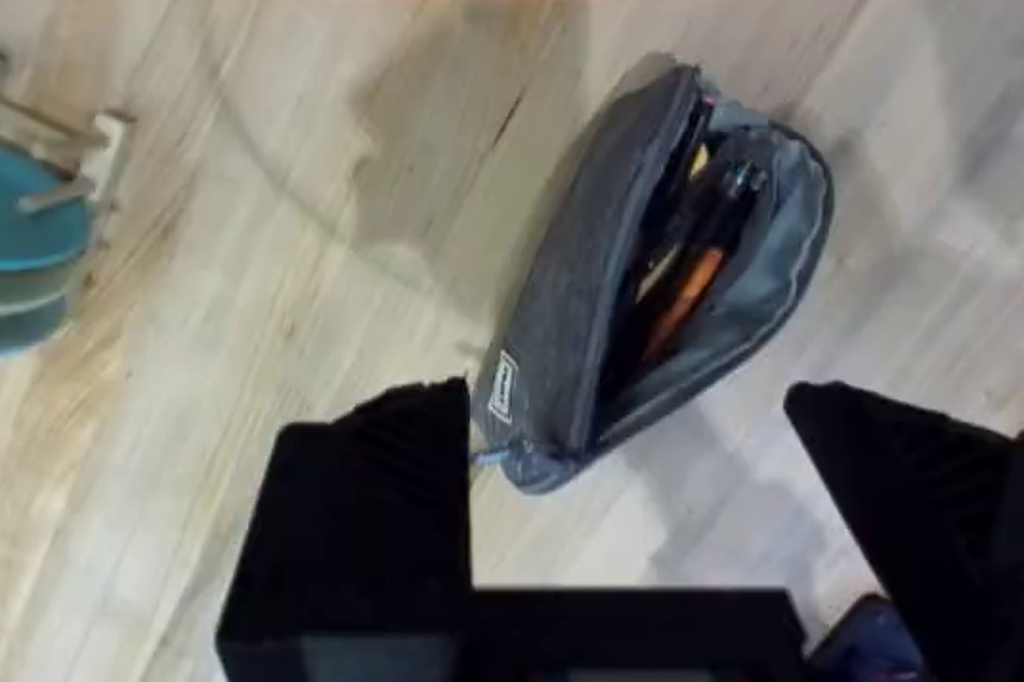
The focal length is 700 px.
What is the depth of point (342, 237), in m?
0.393
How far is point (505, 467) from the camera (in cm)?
39.1
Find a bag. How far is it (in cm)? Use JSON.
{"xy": [556, 421], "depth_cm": 34.0}
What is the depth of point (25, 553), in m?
0.464
